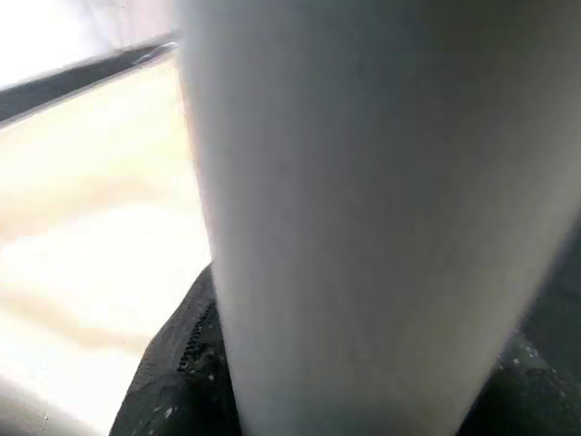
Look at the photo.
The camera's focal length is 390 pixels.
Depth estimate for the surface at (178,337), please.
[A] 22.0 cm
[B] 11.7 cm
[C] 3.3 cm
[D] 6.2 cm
D
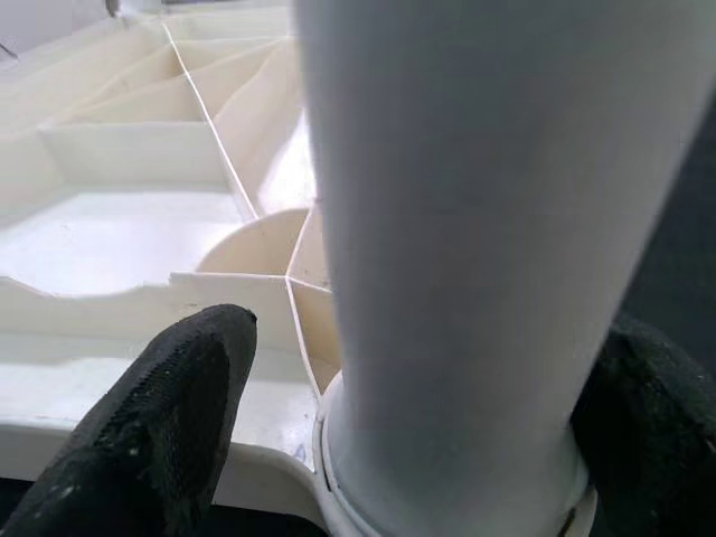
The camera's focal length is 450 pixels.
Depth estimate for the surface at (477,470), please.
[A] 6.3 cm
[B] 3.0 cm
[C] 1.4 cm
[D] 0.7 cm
A
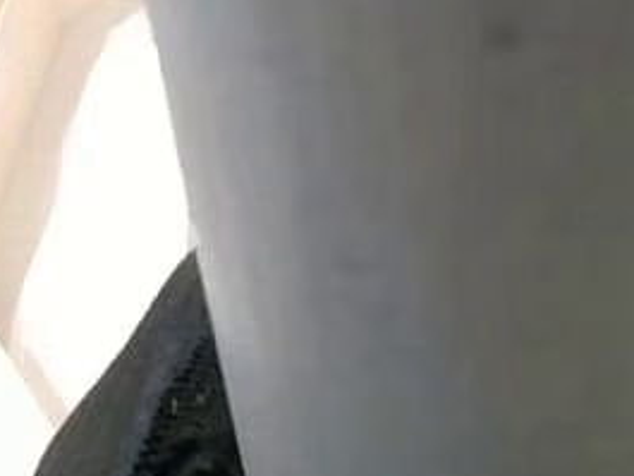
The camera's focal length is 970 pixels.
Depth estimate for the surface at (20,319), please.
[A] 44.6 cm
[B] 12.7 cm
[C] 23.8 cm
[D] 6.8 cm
C
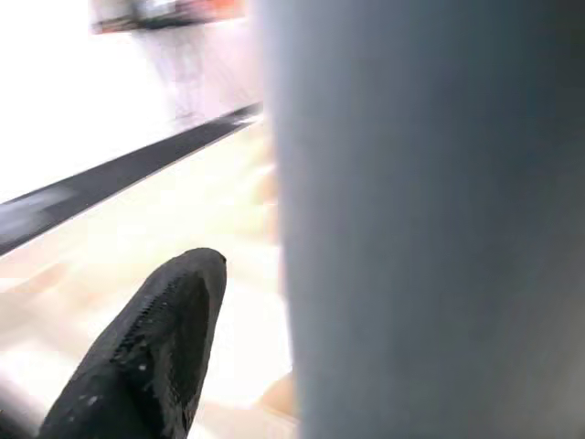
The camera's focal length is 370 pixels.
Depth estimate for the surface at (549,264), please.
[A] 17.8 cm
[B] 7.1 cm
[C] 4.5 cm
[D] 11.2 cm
B
